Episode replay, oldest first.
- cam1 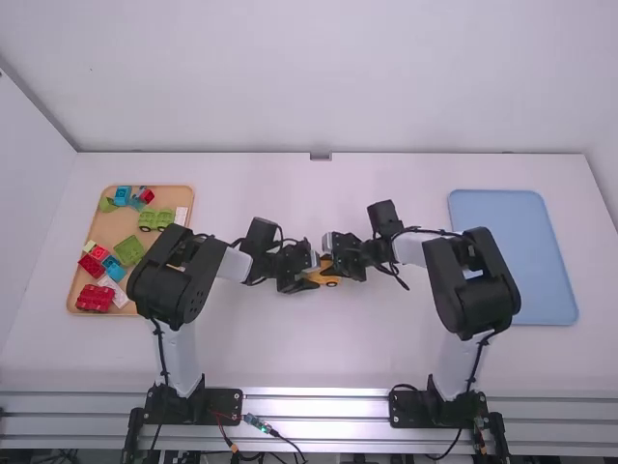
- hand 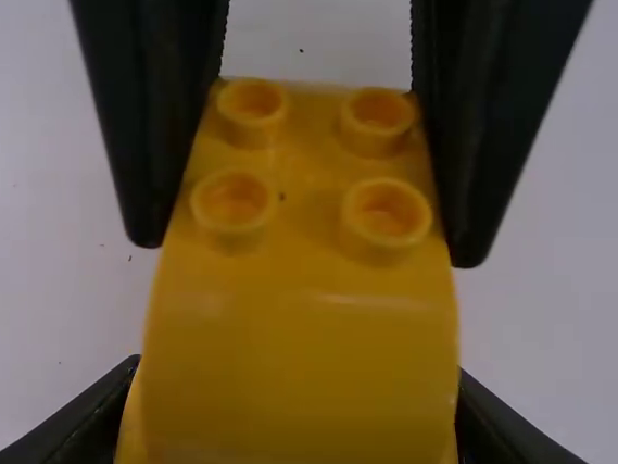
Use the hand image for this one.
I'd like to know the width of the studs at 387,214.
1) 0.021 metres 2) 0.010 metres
2) 0.010 metres
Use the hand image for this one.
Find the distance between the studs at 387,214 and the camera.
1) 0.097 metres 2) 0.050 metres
2) 0.050 metres
